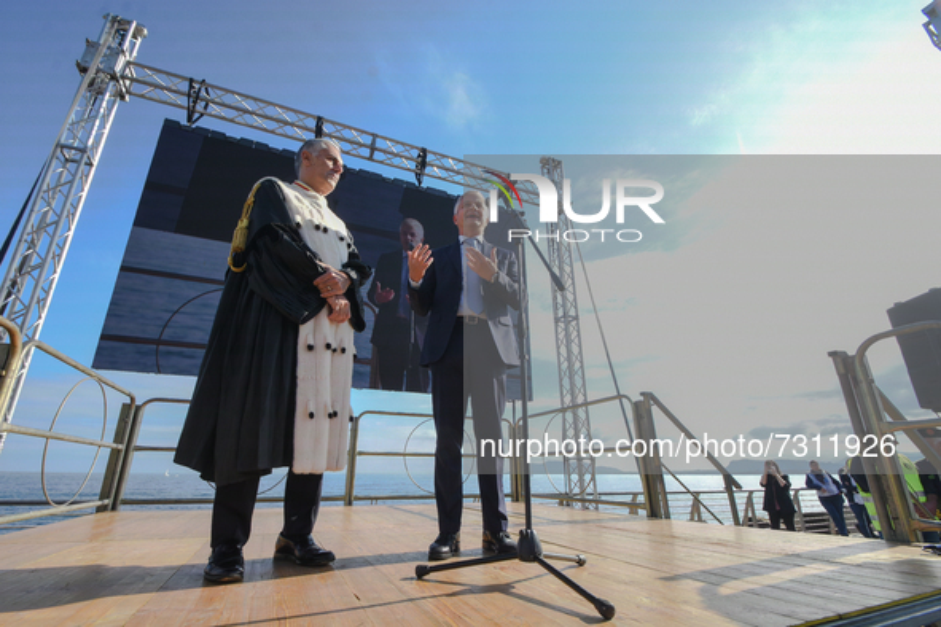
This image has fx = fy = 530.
Q1. Report the depth value at the man in academic robe at pixel 279,363. I need it in m. Leave out the unit.
A1. 2.20

Q2. I need to know which is larger in reality, the man in academic robe at pixel 279,363 or the black trousers at pixel 449,409.
A2. man in academic robe

Q3. Estimate the physical length of the railing post at pixel 874,465 from the picture. I need it in m. Leave out the unit.
A3. 1.13

Q4. Please work out how wide the black shoe at pixel 303,551 is. I need it in m. Leave out the unit.
A4. 0.12

Q5. Ignore everything else; how wide is the man in academic robe at pixel 279,363 in m? Leave out the unit.
A5. 0.62

